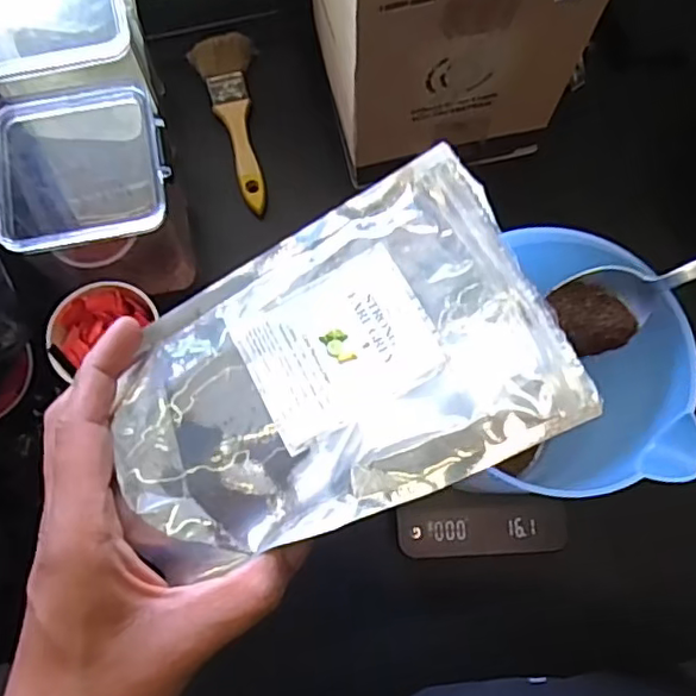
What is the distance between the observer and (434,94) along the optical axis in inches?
19.33

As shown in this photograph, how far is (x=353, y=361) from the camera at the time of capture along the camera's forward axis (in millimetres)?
261

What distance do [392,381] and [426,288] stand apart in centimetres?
3.9

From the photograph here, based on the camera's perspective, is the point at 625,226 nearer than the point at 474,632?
No

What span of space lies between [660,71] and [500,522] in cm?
45.4

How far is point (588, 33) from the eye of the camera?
0.46 meters

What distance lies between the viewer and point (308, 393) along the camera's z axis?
260 mm

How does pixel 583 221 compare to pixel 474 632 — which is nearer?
pixel 474 632

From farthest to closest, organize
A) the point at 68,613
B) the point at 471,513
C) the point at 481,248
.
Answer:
the point at 471,513 > the point at 481,248 > the point at 68,613

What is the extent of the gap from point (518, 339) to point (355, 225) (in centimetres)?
8.2

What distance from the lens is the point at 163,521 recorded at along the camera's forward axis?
263 millimetres

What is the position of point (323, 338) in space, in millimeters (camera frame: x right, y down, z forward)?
(-10, -4, 266)

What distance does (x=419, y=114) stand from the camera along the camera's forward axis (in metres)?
0.51

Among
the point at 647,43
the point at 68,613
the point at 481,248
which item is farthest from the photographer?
the point at 647,43

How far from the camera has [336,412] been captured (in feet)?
0.84

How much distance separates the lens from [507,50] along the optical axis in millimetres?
461

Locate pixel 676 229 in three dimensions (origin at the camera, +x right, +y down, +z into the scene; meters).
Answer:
(0.313, -0.113, 0.647)

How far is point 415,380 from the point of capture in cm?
25.5

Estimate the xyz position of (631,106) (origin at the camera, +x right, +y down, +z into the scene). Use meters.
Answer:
(0.270, -0.230, 0.647)

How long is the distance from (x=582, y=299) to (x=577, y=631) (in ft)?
1.00

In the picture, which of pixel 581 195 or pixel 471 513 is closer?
pixel 471 513

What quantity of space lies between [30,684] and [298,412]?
0.451ft

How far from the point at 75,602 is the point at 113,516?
3.2 cm
